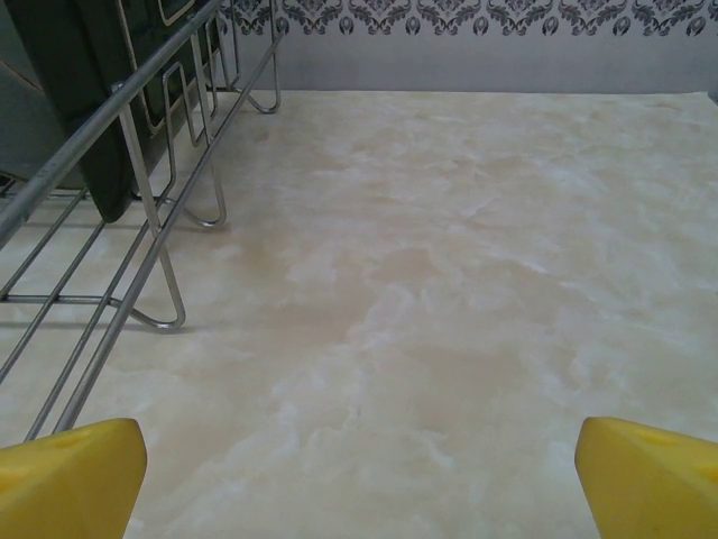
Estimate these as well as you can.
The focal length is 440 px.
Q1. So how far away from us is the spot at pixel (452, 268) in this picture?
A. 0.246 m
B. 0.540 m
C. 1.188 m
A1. A

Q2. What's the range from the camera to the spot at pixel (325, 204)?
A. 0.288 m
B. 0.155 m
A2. A

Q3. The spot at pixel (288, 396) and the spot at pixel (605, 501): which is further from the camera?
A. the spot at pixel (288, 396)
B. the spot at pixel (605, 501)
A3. A

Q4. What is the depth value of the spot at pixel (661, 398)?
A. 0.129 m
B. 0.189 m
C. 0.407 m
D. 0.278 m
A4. B

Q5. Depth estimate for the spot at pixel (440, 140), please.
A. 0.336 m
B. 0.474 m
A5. A

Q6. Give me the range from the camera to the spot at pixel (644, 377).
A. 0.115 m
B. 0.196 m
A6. B

